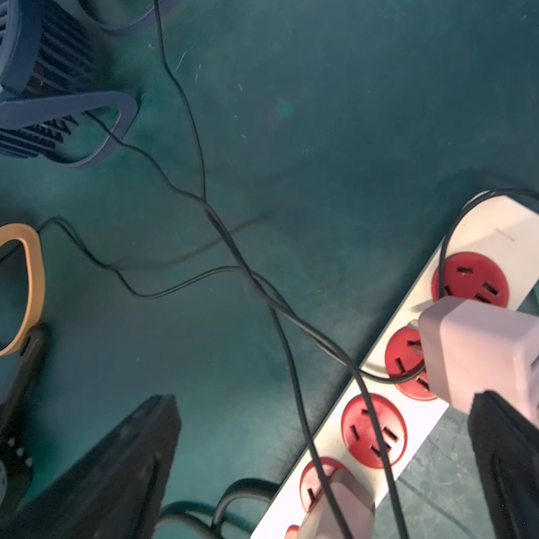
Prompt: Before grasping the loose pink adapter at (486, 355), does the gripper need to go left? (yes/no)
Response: no

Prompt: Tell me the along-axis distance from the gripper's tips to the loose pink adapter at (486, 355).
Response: 0.037 m

